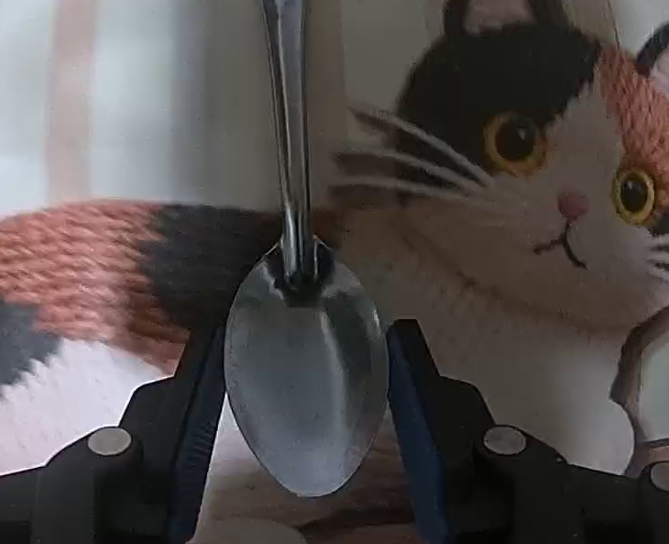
[request] Give me the range from the camera to the point at <31, 0>.
[reply] 138 mm.
[request] Give me the range from the camera to the point at <324, 172>.
[reply] 143 mm.
[request] Give me the range from the camera to the point at <530, 170>.
[reply] 146 mm.
[request] Give me the range from the camera to the point at <56, 37>.
[reply] 138 mm.
[request] Give me the range from the camera to the point at <119, 149>.
[reply] 141 mm.
[request] Give me the range from the camera to the point at <271, 392>.
[reply] 116 mm.
